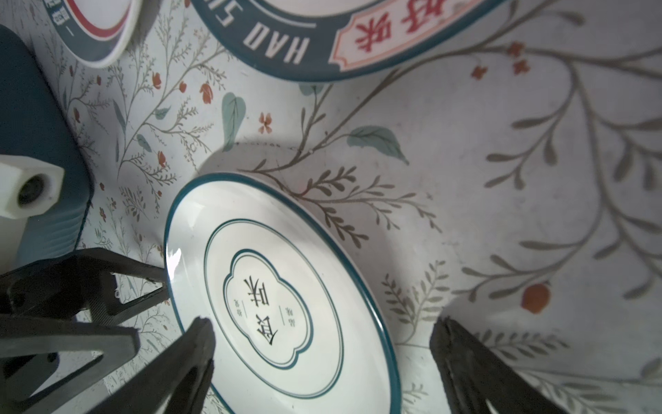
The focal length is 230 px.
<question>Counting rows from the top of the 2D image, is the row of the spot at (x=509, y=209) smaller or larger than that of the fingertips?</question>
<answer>smaller</answer>
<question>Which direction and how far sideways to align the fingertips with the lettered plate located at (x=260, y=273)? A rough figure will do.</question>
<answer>left by 4 centimetres</answer>
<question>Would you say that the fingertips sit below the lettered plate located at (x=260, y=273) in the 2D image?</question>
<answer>yes</answer>
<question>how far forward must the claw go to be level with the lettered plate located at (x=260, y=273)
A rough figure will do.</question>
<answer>5 centimetres</answer>
